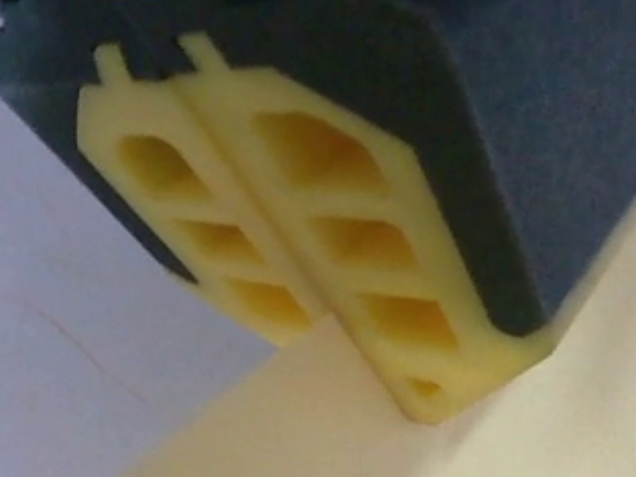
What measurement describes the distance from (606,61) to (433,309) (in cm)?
3.2

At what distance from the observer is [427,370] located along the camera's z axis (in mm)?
91

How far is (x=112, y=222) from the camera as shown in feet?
0.517

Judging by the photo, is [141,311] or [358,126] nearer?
[358,126]

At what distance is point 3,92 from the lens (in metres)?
0.084

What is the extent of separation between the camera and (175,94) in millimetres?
68

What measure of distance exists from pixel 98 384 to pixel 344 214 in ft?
0.277

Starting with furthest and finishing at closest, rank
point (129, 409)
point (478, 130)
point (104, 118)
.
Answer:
point (129, 409)
point (104, 118)
point (478, 130)

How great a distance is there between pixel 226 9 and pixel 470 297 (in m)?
0.033

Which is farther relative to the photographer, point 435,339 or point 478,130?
point 435,339

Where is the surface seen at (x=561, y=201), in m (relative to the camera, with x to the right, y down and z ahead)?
(0.019, -0.003, 0.066)

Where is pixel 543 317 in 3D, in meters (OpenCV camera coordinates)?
(0.019, 0.007, 0.070)

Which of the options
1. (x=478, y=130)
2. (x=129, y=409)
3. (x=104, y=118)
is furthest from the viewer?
(x=129, y=409)

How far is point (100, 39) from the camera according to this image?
70mm

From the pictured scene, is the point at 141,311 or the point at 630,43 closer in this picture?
the point at 630,43

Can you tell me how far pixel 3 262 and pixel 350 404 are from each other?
76 millimetres

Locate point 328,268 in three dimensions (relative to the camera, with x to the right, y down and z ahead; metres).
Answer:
(0.001, 0.003, 0.081)

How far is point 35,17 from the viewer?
74 mm

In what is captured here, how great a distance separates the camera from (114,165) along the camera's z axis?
0.084 m

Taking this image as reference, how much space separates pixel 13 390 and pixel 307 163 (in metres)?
0.089

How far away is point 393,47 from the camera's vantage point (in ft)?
0.170

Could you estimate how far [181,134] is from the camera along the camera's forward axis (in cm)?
7.2

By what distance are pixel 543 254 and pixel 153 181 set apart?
0.042 meters
